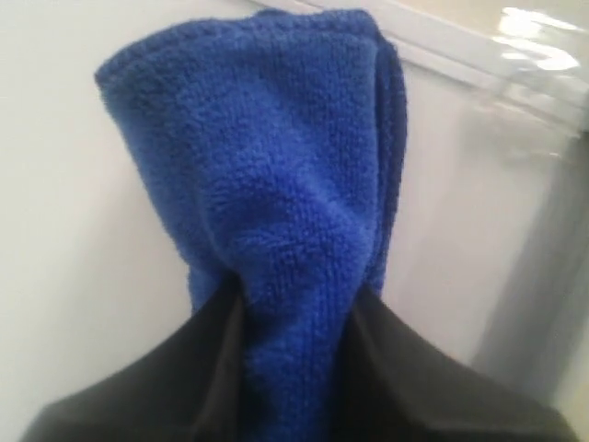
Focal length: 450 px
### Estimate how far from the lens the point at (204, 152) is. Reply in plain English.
The point at (204, 152) is at a depth of 9.5cm.

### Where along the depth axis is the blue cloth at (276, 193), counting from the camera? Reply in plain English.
Measured from the camera, the blue cloth at (276, 193) is 9.4cm away.

